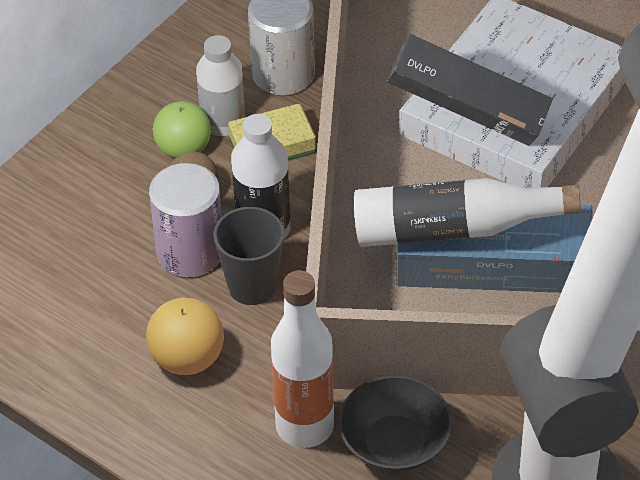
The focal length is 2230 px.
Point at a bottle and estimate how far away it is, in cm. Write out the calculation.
Position in the image: (261, 170)
Endpoints: (233, 178), (288, 175)
Size in pixels = √((288 - 233)² + (178 - 175)²) = 55 px
True size ≈ 5.8 cm
Distance = focal length · true size / size in pixels = 2230 · 5.8 / 55 = 235.2 cm
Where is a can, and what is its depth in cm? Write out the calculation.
Position in the image: (282, 45)
Endpoints: (250, 48), (313, 46)
Size in pixels = √((313 - 250)² + (48 - 46)²) = 63 px
True size ≈ 7.2 cm
Distance = focal length · true size / size in pixels = 2230 · 7.2 / 63 = 254.9 cm
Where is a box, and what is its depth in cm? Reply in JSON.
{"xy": [537, 66], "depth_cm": 254.6}
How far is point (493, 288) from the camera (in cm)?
239.0
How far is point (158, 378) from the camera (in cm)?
233.0
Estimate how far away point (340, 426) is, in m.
2.242
